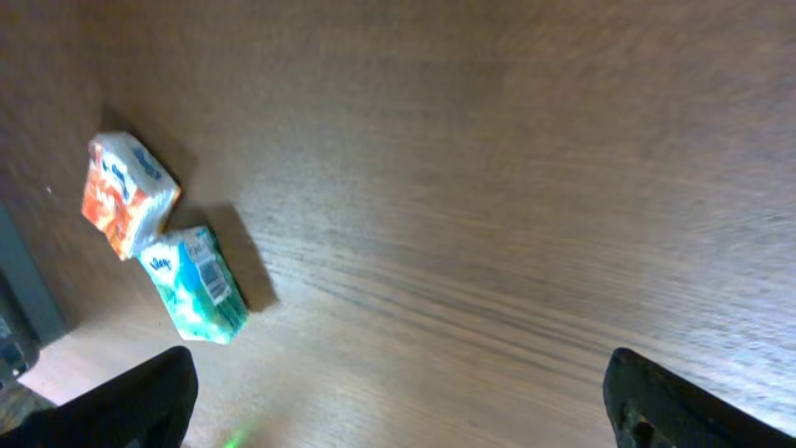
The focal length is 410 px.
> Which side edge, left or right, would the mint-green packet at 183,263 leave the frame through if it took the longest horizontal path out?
right
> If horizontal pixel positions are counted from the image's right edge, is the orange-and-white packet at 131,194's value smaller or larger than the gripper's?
larger
